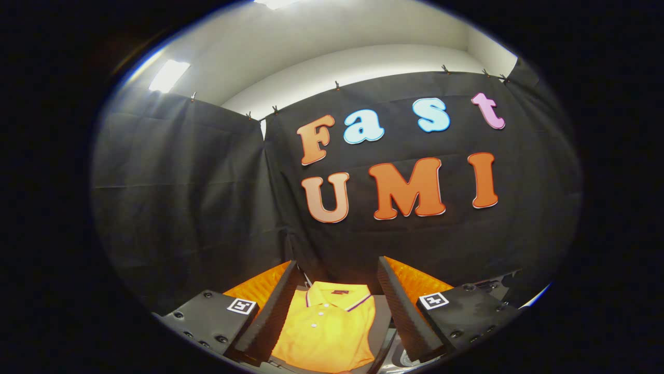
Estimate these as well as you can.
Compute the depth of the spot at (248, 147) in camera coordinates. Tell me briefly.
The camera sees the spot at (248, 147) at a depth of 37.7 in.
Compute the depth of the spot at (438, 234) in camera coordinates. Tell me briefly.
The camera sees the spot at (438, 234) at a depth of 29.1 in.
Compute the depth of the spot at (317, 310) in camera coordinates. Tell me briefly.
The camera sees the spot at (317, 310) at a depth of 12.4 in.
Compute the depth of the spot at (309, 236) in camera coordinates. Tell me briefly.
The camera sees the spot at (309, 236) at a depth of 43.0 in.
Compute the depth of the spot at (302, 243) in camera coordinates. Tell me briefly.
The camera sees the spot at (302, 243) at a depth of 43.2 in.
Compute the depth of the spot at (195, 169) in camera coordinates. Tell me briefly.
The camera sees the spot at (195, 169) at a depth of 23.6 in.
